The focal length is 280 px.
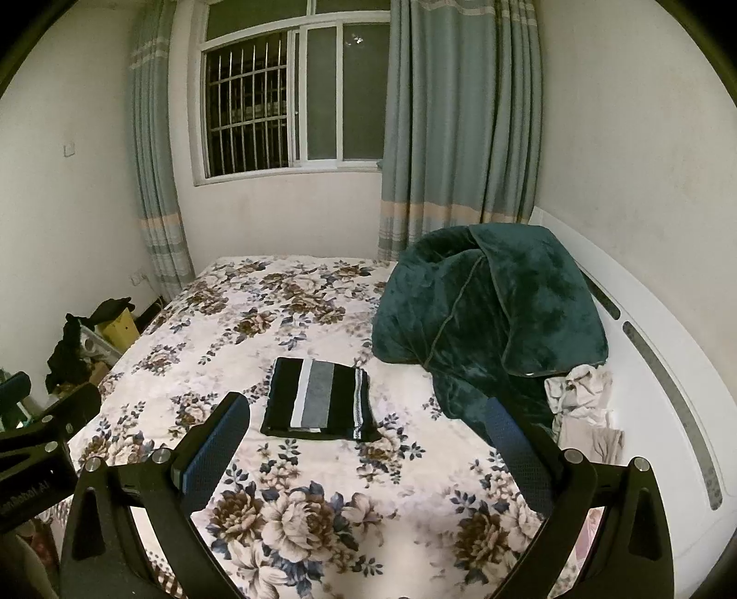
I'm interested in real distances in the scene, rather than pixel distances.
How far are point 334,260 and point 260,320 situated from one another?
571 mm

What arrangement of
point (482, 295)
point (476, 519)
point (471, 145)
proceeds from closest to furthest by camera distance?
point (476, 519)
point (482, 295)
point (471, 145)

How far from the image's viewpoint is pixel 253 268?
1452 millimetres

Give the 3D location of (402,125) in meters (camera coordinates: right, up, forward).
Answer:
(0.188, 0.928, 1.189)

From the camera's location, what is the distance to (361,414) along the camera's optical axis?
714 mm

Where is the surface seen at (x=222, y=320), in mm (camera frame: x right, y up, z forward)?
(-591, -31, 1092)

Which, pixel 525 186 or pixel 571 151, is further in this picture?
pixel 525 186

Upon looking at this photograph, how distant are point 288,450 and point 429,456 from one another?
362mm

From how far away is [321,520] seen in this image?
514 millimetres

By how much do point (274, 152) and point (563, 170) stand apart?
167.1cm

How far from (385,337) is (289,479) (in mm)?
508

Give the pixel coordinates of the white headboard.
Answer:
[663, 360]

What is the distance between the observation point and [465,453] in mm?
662

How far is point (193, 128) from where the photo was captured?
4.488 feet

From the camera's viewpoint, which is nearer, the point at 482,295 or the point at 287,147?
the point at 482,295

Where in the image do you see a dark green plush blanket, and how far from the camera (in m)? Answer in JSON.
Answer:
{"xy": [488, 314], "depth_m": 0.850}

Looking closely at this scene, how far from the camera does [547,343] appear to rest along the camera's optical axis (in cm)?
71.0

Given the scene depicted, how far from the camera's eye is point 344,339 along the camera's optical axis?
1014 mm

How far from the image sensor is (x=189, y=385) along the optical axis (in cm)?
80.5
